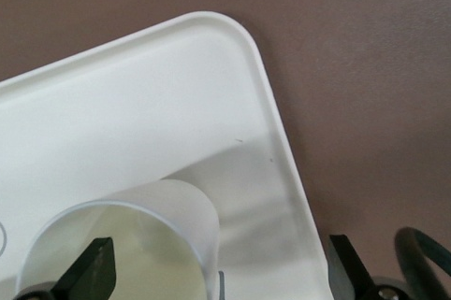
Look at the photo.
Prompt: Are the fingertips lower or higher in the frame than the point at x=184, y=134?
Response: lower

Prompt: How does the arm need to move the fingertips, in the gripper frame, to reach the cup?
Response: left: 4.0 cm, down: 4.0 cm and forward: 3.2 cm

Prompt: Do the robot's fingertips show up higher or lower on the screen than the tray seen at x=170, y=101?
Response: lower

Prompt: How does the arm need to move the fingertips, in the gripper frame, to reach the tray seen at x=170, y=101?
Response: left: 3.3 cm, up: 5.8 cm and forward: 6.1 cm

